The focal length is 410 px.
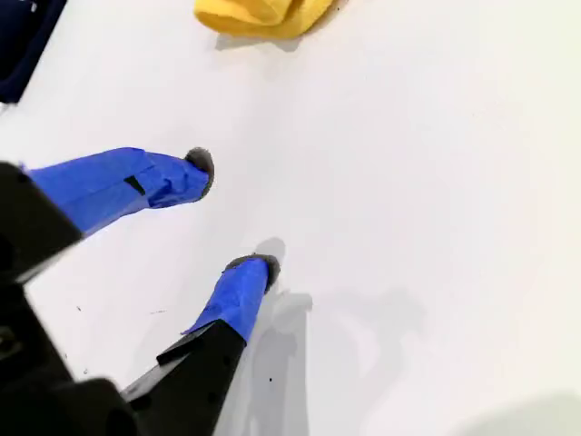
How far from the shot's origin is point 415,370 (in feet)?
0.401

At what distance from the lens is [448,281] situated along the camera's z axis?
12.4 centimetres

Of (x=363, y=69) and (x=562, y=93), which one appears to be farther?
(x=363, y=69)

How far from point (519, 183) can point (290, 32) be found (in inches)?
5.02

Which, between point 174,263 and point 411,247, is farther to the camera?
point 174,263

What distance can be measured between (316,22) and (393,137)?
0.260 ft

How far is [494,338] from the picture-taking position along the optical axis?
0.371 ft

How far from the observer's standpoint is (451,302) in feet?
0.399

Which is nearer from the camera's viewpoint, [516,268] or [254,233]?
[516,268]

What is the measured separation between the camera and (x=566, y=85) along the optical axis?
0.393 ft

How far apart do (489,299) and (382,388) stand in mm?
42

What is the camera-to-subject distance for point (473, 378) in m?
0.113

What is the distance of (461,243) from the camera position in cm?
12.5

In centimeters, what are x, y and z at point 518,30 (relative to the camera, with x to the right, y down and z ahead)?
(7.2, -6.0, 13.2)

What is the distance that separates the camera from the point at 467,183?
0.129m

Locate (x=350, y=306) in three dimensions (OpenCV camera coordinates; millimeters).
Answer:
(20, 31, 141)

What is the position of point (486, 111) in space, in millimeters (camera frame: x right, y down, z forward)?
(61, -34, 132)

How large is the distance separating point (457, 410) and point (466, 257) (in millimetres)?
43

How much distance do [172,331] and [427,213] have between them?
0.131 meters

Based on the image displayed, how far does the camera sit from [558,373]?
10.2 cm

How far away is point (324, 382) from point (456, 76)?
11.4 centimetres
